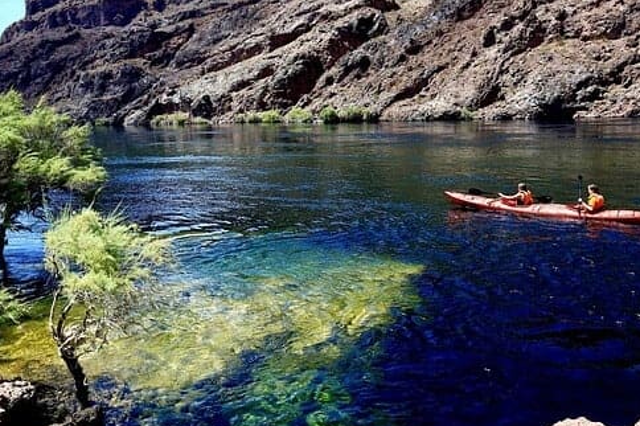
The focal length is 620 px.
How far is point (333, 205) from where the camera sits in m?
38.7

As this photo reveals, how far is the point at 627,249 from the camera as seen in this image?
2512cm

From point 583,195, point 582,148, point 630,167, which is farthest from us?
point 582,148

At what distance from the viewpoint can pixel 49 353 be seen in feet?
58.5

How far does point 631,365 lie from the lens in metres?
15.0

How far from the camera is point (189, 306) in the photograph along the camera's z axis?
839 inches

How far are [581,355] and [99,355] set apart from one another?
1299 centimetres

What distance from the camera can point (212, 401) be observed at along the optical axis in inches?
571

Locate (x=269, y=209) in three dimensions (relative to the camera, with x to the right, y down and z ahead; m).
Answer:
(-3.17, -0.21, 38.58)

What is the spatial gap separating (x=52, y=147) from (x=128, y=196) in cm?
1841

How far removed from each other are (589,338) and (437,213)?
18.1m

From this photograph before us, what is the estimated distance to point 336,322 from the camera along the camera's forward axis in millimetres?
19096

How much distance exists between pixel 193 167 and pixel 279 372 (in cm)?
5043

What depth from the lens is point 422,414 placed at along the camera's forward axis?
13404mm

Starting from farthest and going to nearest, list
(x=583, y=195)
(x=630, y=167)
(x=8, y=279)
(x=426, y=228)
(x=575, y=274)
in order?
(x=630, y=167) → (x=583, y=195) → (x=426, y=228) → (x=8, y=279) → (x=575, y=274)

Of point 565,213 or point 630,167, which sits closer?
point 565,213

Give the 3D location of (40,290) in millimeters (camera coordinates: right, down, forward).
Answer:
(-11086, 3062, 24725)

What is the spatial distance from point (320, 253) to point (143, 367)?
12129 millimetres

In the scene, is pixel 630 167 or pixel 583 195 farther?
pixel 630 167

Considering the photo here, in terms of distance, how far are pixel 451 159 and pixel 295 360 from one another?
43506mm

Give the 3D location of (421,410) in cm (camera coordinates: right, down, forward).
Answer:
(221, 431, 1358)

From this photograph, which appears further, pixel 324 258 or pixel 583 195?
pixel 583 195

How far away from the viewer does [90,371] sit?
1653 cm
